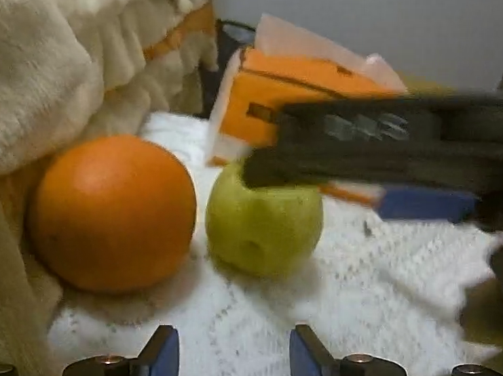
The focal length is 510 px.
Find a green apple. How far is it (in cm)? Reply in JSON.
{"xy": [262, 233], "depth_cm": 23.5}
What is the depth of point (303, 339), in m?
0.128
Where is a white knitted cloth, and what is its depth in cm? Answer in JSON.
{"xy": [379, 288], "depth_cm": 27.5}
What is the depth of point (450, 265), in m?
0.316
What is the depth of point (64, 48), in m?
0.123
